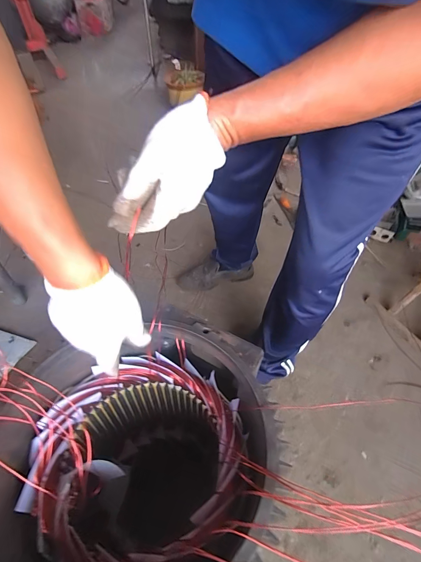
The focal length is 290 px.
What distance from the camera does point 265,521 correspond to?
10.96 inches

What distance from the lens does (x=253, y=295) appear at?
1041 millimetres

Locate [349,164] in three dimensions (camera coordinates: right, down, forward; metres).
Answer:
(0.184, -0.150, 0.413)

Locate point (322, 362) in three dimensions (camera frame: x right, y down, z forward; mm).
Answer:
(342, 259, 890)

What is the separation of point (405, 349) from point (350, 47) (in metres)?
0.893

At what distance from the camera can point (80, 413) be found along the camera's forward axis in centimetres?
45.1

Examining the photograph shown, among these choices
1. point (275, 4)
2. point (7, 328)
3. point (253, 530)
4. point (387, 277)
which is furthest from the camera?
point (387, 277)

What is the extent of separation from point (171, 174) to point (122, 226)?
76 mm

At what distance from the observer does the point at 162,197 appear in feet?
0.978

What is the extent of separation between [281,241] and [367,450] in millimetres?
840

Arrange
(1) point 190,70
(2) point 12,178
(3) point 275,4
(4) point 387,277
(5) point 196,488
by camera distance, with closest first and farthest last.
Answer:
(2) point 12,178 → (3) point 275,4 → (5) point 196,488 → (4) point 387,277 → (1) point 190,70

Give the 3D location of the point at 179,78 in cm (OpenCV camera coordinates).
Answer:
(-19.3, -124.5, 196.2)

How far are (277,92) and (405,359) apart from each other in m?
0.882

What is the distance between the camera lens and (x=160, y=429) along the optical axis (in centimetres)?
67.2

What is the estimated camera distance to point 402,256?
45.40 inches

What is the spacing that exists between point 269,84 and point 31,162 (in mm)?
221

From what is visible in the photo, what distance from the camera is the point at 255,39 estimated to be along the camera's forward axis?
1.355ft

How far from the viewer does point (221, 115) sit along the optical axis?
11.35 inches

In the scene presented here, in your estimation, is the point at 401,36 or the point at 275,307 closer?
the point at 401,36

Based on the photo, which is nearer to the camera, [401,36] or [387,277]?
[401,36]

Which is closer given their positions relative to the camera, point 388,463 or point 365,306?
point 388,463

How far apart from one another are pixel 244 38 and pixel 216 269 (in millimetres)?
680

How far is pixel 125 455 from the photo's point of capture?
662 mm
